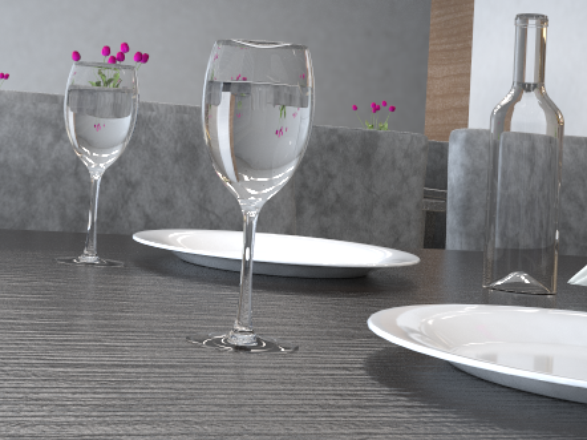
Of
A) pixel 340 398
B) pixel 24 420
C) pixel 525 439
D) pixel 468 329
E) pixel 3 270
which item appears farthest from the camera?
pixel 3 270

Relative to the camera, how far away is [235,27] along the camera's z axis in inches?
403

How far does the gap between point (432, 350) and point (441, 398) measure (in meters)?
0.02

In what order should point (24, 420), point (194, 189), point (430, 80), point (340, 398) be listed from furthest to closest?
point (430, 80), point (194, 189), point (340, 398), point (24, 420)

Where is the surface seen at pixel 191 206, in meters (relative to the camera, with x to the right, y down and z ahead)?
(-0.11, -0.01, 1.25)

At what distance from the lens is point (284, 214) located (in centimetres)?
131

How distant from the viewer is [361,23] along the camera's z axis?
1073 centimetres

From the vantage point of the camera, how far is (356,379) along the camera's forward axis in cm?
50

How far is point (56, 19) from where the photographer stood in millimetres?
9582

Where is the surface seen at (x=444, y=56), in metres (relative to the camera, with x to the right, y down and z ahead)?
(0.98, -1.07, 7.75)

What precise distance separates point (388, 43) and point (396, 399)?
34.6 feet

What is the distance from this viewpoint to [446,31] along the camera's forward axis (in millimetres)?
7726

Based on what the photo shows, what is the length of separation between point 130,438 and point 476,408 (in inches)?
5.9

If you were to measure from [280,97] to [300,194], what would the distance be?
1.55 m

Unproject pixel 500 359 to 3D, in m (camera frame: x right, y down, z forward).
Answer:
(0.09, 0.06, 0.57)

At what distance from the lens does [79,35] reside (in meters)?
9.68

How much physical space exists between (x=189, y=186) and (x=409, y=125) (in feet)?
32.4

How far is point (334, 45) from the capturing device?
34.9ft

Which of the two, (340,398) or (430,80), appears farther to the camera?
(430,80)

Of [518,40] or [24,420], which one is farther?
[518,40]

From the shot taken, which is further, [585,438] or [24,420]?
[585,438]

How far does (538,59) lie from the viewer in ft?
2.85

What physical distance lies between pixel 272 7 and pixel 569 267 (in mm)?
9457
